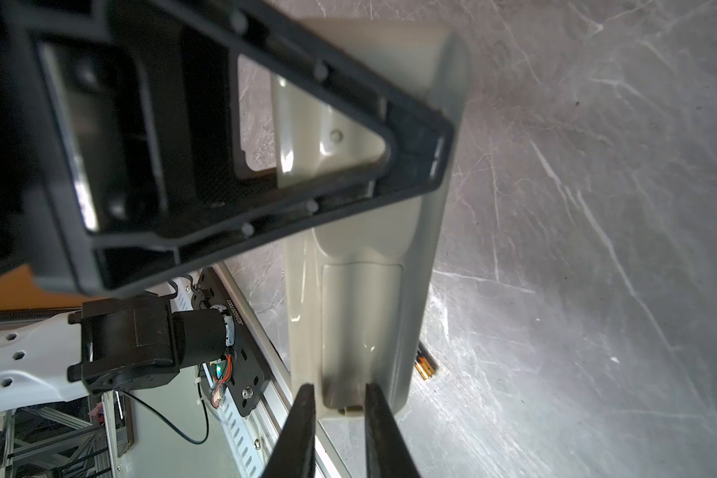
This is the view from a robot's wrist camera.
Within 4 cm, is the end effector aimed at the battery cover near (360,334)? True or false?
True
